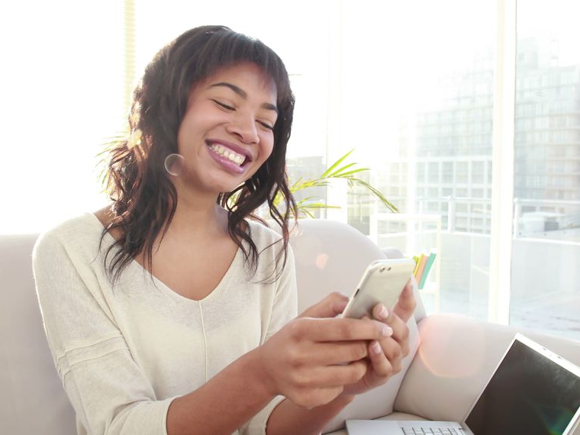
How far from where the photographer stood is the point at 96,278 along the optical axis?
1.13 metres

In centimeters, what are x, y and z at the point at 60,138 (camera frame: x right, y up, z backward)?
(-114, 39, -302)

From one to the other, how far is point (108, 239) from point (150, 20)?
8.41ft

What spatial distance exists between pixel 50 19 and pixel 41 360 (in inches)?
86.1

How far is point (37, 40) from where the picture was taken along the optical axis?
9.78 feet

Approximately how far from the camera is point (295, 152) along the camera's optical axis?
4397mm

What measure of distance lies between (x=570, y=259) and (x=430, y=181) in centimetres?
99

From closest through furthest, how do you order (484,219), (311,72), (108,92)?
1. (108,92)
2. (484,219)
3. (311,72)

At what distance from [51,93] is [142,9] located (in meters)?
0.77

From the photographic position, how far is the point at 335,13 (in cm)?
450

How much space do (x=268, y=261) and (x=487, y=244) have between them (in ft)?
8.87

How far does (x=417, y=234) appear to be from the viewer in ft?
13.7

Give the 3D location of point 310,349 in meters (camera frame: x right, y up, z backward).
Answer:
(0.03, -0.17, -0.83)

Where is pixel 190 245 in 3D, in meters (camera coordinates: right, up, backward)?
(-0.21, -0.06, -1.29)

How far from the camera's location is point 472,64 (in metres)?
3.85

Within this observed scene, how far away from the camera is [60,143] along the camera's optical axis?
3019mm

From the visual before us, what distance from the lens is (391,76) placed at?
4284mm

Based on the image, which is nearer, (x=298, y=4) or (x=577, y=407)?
(x=577, y=407)

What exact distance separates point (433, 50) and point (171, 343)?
3.35 meters

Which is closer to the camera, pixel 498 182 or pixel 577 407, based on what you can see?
pixel 577 407

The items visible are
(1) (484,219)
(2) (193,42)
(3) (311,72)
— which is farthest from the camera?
(3) (311,72)

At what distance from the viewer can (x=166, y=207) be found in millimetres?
1229

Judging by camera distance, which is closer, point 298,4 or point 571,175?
point 571,175
